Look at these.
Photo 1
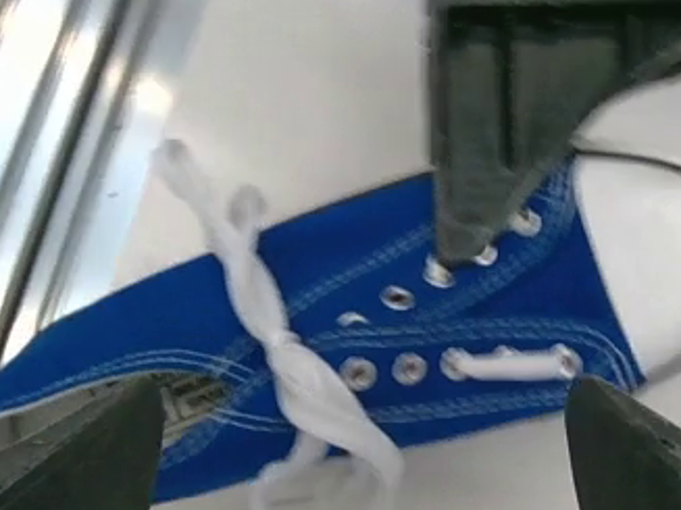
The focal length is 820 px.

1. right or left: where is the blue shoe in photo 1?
Right.
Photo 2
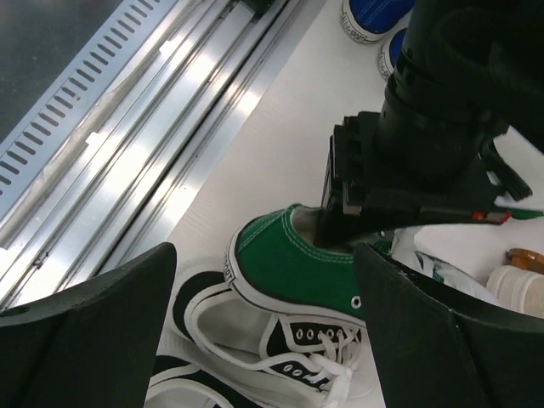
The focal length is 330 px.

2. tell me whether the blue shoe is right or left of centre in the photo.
Right.
